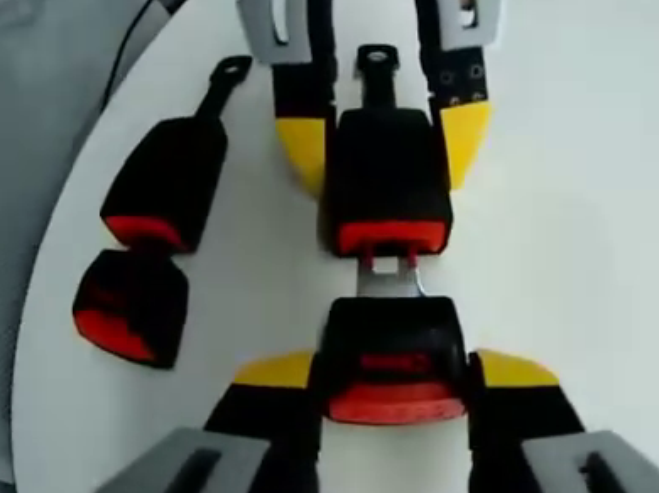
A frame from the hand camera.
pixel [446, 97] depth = 12.7 cm
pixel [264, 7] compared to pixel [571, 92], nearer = pixel [264, 7]
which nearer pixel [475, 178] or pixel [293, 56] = pixel [293, 56]
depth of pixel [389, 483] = 11.7 cm
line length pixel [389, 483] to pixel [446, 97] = 15.5 cm
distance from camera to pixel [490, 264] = 15.1 cm
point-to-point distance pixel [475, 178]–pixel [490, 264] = 4.9 cm
